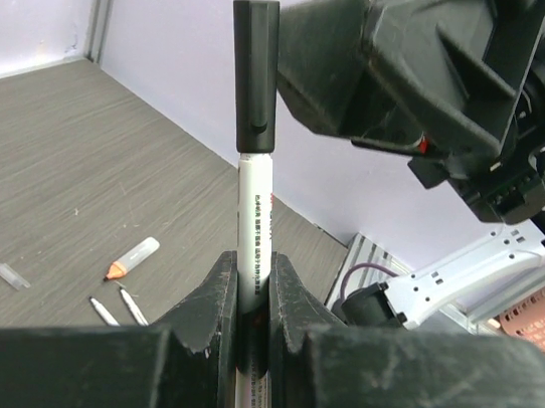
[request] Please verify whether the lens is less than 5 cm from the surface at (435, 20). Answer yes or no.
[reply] no
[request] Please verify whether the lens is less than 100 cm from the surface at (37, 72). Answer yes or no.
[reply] yes
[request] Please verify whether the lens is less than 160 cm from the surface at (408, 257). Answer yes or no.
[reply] yes
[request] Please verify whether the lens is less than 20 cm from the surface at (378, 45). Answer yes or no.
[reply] yes
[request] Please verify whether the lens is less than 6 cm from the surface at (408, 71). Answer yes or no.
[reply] no
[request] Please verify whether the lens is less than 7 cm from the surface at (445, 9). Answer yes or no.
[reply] no
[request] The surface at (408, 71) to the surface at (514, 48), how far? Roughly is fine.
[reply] About 7 cm.
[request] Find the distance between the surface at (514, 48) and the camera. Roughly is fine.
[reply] The depth is 16 cm.
